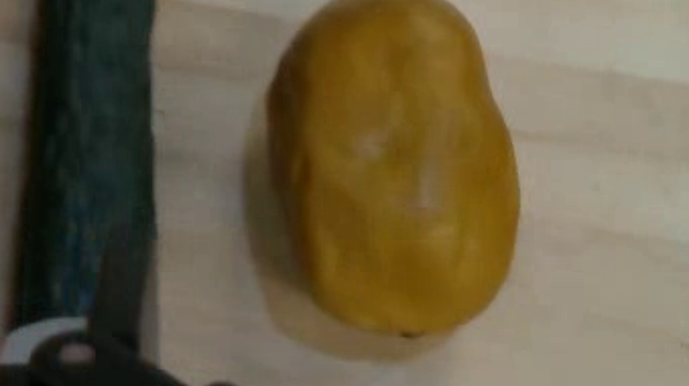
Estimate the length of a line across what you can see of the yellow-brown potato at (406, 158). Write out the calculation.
True span ≈ 5.9 cm
Opposite edges: (282, 201), (505, 125)
Span in the image = √((505 - 282)² + (201 - 125)²) = 236 px
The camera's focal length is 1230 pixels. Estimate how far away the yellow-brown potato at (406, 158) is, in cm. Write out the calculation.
Distance = focal length · true span / span in the image = 1230 · 5.9 / 236 = 30.8 cm
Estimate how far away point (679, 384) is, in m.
0.320
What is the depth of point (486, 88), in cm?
31.2
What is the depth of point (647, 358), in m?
0.323
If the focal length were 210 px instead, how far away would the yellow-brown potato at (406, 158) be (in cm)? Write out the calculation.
Distance = focal length · true span / span in the image = 210 · 5.9 / 236 = 5.2 cm
